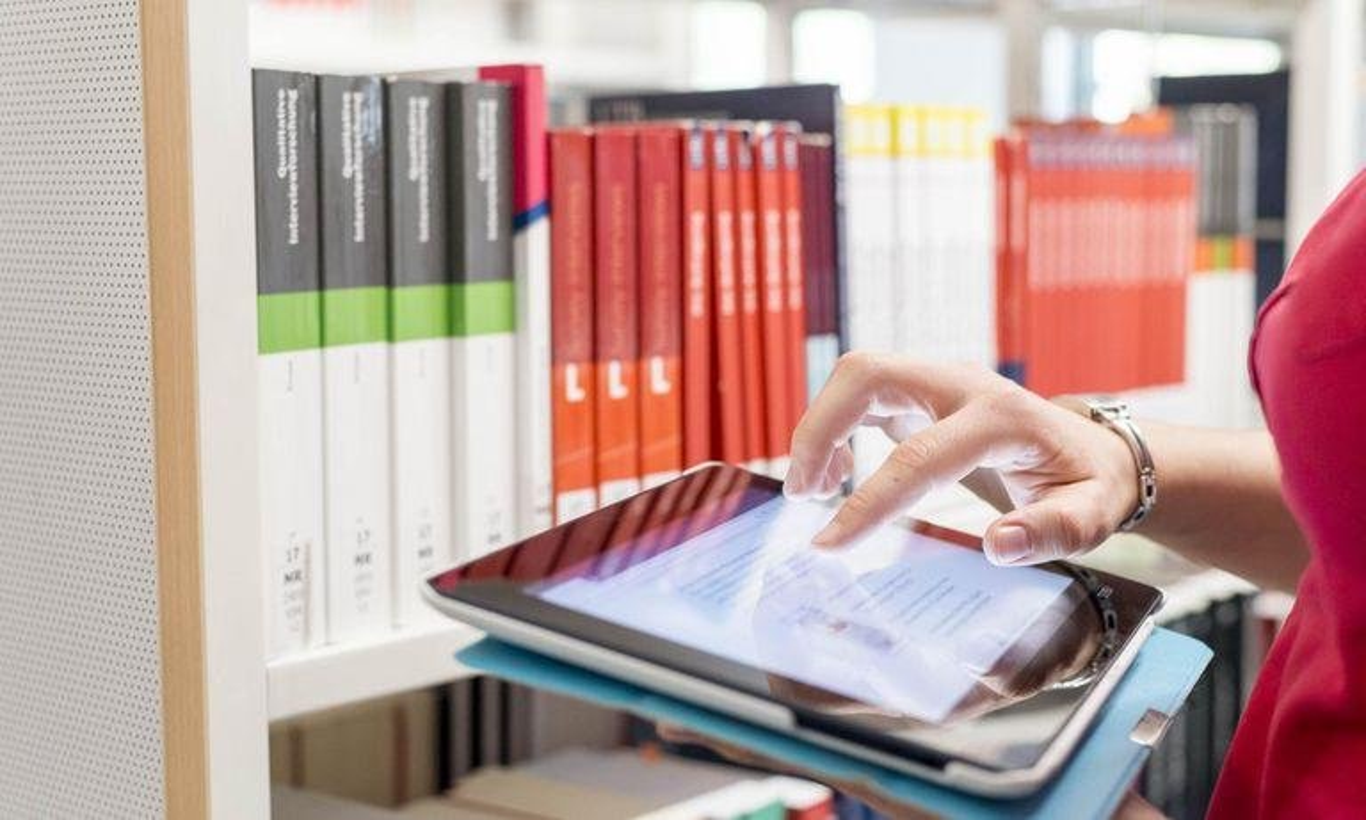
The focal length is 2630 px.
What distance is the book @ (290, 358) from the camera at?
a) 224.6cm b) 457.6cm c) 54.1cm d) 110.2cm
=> d) 110.2cm
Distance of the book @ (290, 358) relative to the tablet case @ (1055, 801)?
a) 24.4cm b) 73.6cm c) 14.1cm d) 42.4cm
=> d) 42.4cm
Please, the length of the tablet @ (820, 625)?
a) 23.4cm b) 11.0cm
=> a) 23.4cm
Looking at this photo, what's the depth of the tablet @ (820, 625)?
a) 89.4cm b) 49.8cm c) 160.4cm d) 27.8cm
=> a) 89.4cm
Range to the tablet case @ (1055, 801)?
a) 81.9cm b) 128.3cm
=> a) 81.9cm
